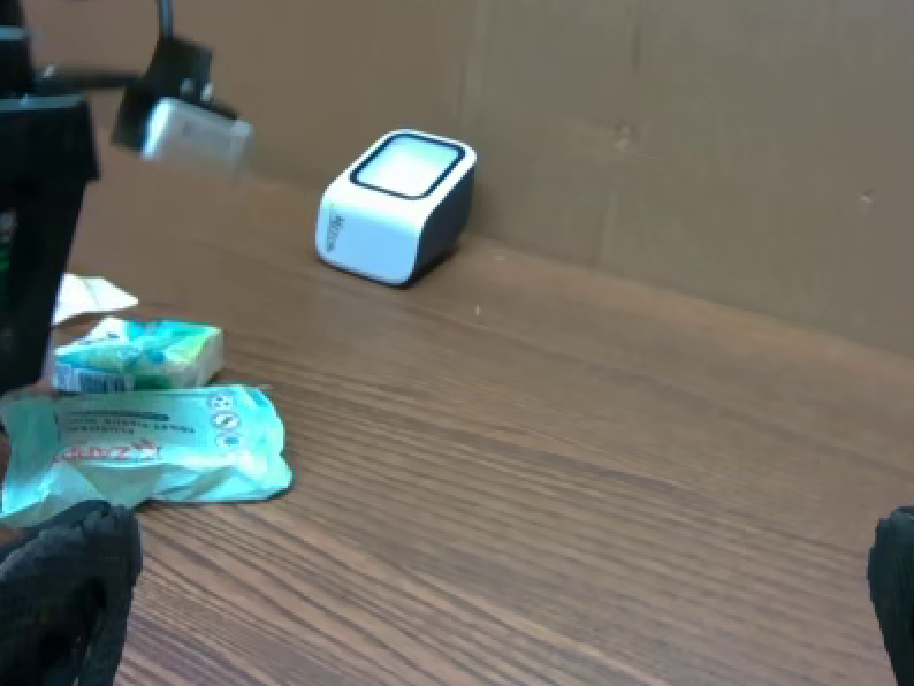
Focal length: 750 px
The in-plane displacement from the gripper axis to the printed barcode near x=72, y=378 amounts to 23.3 cm left and 14.1 cm down.
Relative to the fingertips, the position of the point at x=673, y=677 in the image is lower.
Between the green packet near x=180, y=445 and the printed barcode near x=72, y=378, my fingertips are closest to the green packet.
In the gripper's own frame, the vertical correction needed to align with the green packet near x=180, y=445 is 14.5 cm down.
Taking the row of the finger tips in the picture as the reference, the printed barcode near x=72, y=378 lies above it.
